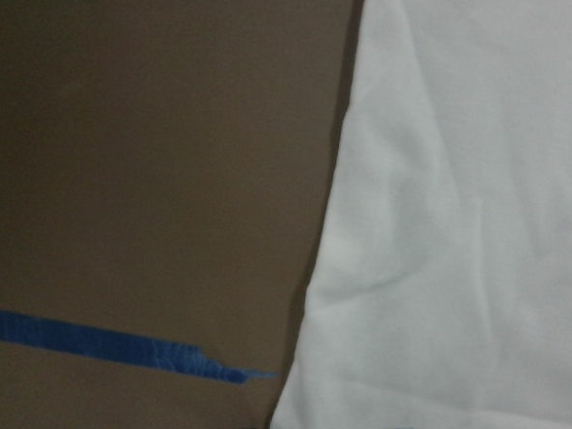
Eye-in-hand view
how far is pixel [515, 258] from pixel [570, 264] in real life 2.0 centimetres.
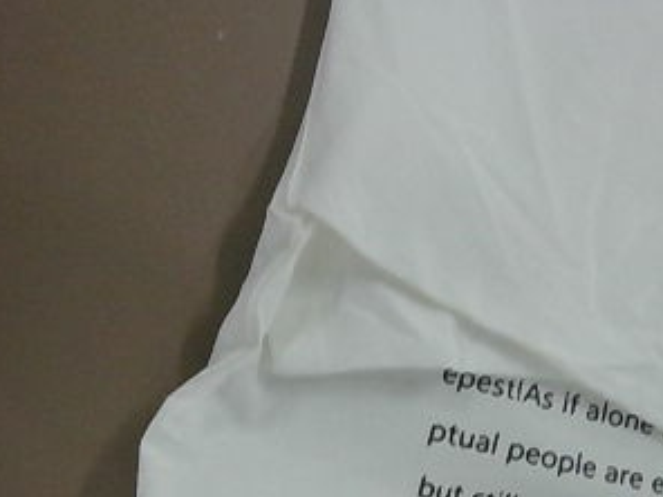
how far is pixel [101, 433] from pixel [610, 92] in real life 22.2 centimetres.
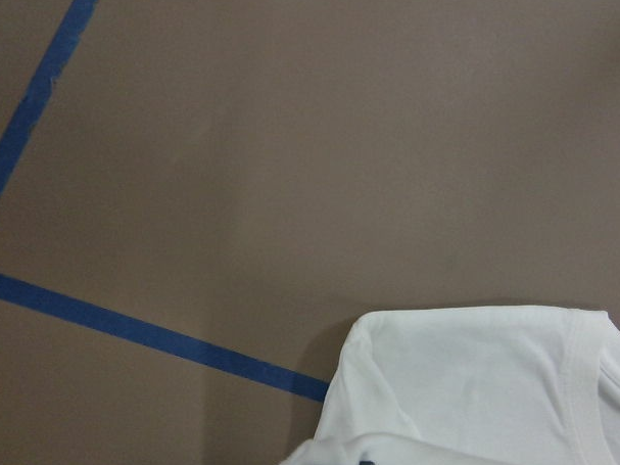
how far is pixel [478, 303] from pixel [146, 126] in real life 19.8 centimetres.
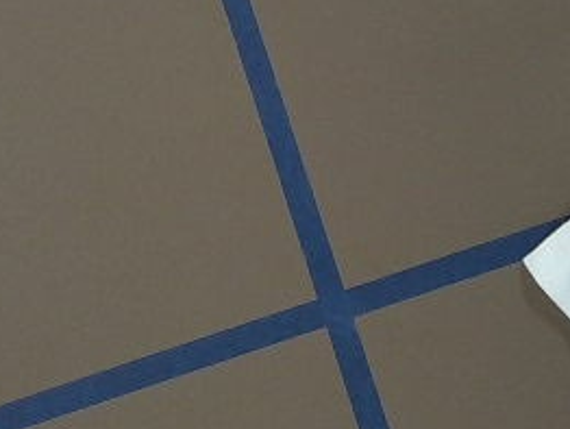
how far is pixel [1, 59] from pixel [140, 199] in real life 7.4 centimetres.
